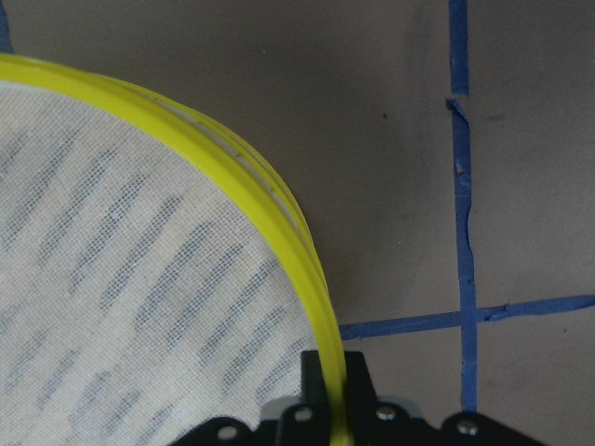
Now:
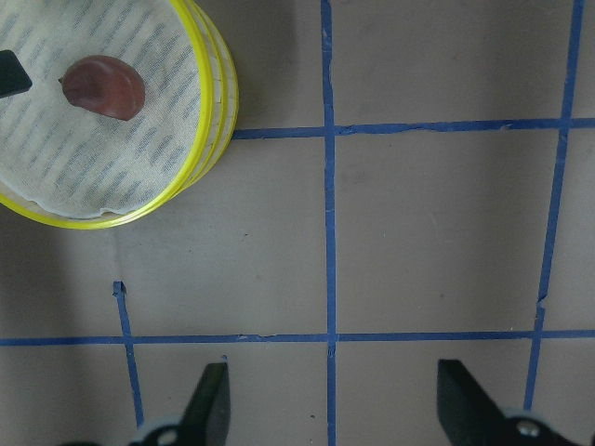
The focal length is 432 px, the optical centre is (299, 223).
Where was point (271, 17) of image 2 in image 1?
[371, 150]
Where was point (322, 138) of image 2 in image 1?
[456, 329]
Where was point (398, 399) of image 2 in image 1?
out of view
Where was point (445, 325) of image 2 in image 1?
out of view
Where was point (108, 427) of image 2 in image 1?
out of view
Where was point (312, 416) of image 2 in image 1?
out of view
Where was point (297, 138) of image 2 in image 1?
[417, 333]
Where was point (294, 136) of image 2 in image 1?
[411, 330]
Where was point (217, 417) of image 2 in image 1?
on the gripper
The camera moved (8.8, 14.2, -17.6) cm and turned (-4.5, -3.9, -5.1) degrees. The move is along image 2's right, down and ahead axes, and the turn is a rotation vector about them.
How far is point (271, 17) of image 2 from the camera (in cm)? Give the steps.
Match in image 1: (371, 150)
Lens distortion: small
With the camera's turn undone = (371, 150) rotated by (4.5, 3.9, 5.1) degrees = (411, 122)
Shift in x = 411 − 271 = 140 px
Pixels from centre = 411 − 299 = 112 px
Depth = (focal length × move right − pixels from centre × move ahead) / shift = (432 × 8.8 − 112 × (-17.6)) / 140 = (3801.6 − (-1971.2)) / 140 = 5772.8 / 140 = 41.2 cm
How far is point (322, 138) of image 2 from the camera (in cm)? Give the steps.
Match in image 1: (456, 329)
Lens distortion: small
With the camera's turn undone = (456, 329) rotated by (4.5, 3.9, 5.1) degrees = (478, 311)
Shift in y = 311 − 138 = 173 px
Pixels from centre = 311 − 223 = 88 px
Depth = (focal length × move down − pixels from centre × move ahead) / shift = (432 × 14.2 − 88 × (-17.6)) / 173 = (6134.4 − (-1548.8)) / 173 = 7683.2 / 173 = 44.4 cm
